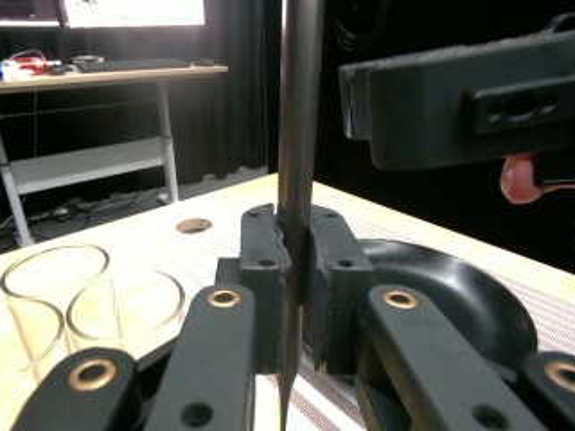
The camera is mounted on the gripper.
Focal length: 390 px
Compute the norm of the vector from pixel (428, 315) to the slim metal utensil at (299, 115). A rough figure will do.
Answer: About 5cm apart.
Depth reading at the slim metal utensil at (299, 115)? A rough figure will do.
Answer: Maybe 9cm.
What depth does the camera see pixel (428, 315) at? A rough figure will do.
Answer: Roughly 7cm from the viewpoint.
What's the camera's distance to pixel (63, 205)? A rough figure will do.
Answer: Roughly 198cm from the viewpoint.
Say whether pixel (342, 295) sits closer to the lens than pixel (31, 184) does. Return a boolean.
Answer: True
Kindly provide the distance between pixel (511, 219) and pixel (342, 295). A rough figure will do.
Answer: Straight line: 130cm.
